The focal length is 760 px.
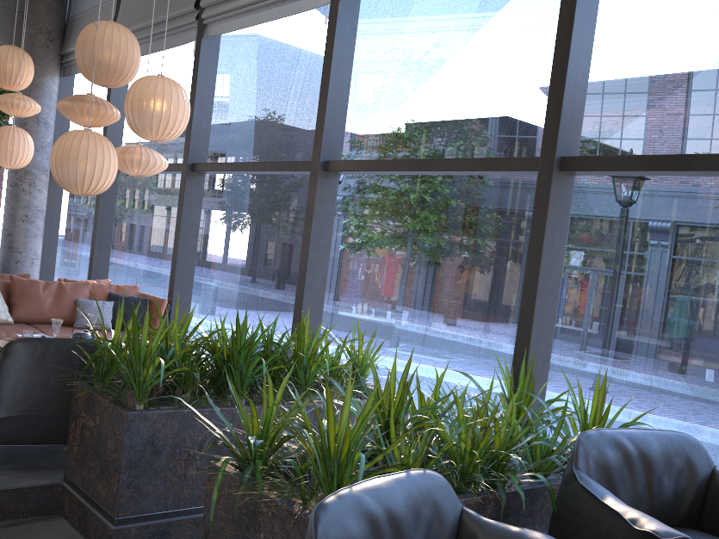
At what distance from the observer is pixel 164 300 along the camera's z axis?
23.5ft

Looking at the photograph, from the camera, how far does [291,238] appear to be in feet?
20.1

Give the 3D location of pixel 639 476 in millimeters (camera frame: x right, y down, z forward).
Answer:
(1125, 832, 3044)

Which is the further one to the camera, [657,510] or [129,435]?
[129,435]

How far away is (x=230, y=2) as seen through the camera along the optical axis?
22.2ft

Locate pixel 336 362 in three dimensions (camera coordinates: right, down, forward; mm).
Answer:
(-139, 553, 4546)

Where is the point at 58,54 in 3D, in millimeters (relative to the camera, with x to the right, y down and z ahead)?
(-3862, -2759, 9906)

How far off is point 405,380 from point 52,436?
207 cm

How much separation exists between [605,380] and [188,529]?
2171 mm

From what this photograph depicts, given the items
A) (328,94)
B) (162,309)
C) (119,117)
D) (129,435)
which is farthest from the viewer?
(162,309)

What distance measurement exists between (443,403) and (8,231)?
8036 millimetres

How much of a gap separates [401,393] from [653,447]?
106 centimetres

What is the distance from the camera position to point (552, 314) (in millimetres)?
4135

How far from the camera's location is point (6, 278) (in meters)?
7.17

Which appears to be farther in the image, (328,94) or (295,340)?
(328,94)

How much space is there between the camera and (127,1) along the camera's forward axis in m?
8.57

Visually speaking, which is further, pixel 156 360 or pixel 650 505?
pixel 156 360

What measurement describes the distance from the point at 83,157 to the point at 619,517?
4.28 metres

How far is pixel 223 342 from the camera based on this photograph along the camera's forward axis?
415 cm

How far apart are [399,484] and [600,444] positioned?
108 cm

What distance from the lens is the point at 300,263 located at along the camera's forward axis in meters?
5.67

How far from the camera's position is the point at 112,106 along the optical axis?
5898 millimetres

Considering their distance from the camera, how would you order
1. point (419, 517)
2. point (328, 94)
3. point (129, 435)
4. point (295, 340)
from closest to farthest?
point (419, 517)
point (129, 435)
point (295, 340)
point (328, 94)
